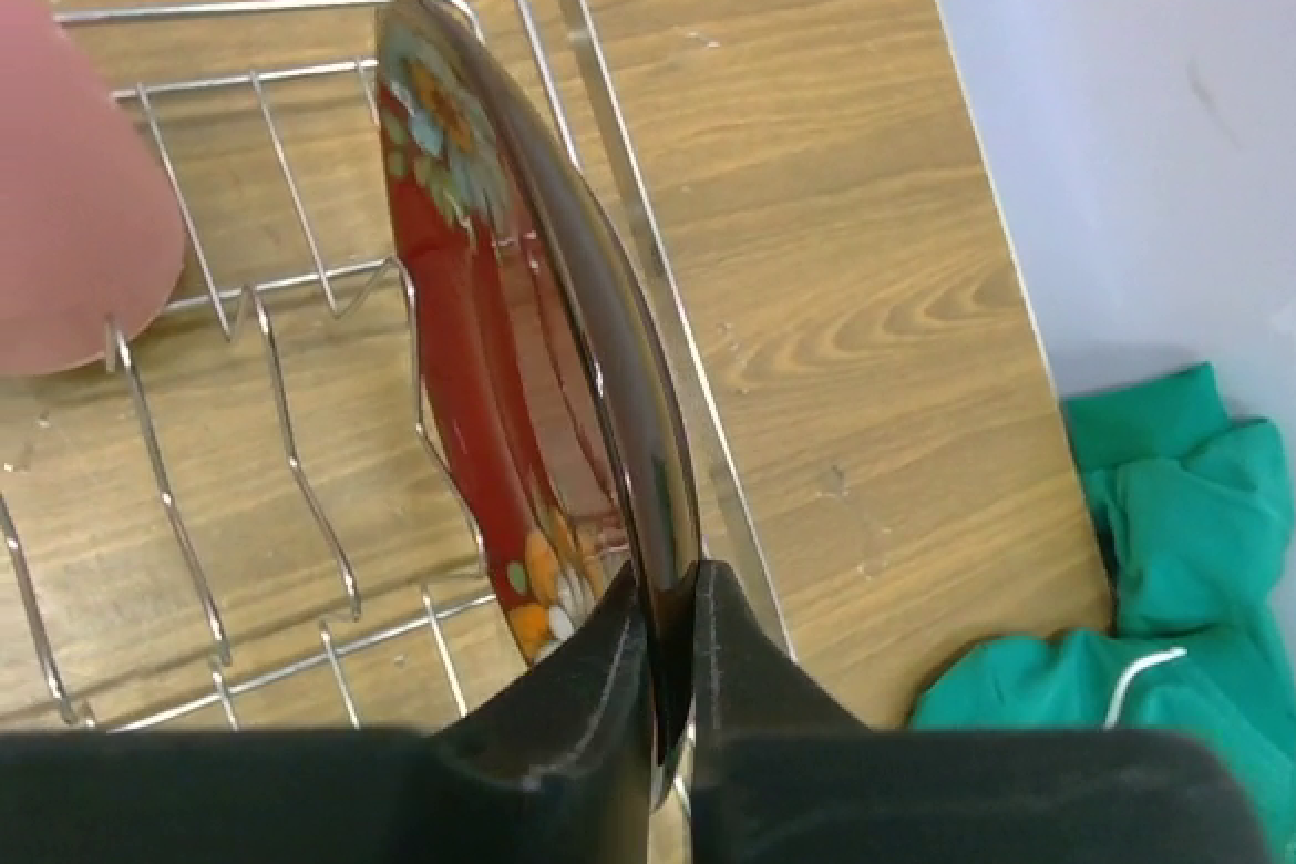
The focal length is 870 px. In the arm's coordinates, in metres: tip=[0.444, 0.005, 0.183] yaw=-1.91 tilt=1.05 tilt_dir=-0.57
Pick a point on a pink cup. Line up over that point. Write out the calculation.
Pink cup: pixel (91, 220)
Spot straight below the gripper: (517, 583)
Error right in the picture ≈ -0.108 m
Error up in the picture ≈ 0.078 m
Picture right, in the arm's axes = (cos(yaw), sin(yaw)) = (cos(-1.91), sin(-1.91)) = (-0.333, -0.943)
Picture up, in the arm's axes = (-sin(yaw), cos(yaw)) = (0.943, -0.333)
Move = error right · picture right + error up · picture up = -0.108 · (-0.333, -0.943) + 0.078 · (0.943, -0.333) = (0.110, 0.076) m
Goal = tip + move = (0.444, 0.005) + (0.110, 0.076) = (0.554, 0.081) m
Distance to move = √(0.110² + 0.076²) = 0.134 m
Lined up before the move (within 0.02 m)? 0.134 ≥ 0.02, so no
